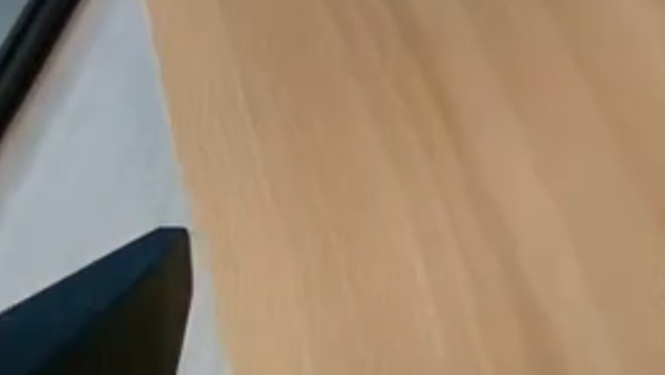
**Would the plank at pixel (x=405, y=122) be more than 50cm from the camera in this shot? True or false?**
False.

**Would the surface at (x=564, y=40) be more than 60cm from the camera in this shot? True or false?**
False.

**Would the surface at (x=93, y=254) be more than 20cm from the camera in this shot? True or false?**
True.

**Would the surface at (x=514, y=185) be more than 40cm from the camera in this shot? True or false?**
False.

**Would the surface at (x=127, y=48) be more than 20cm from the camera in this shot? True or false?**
True.

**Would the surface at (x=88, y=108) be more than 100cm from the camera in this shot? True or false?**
False.

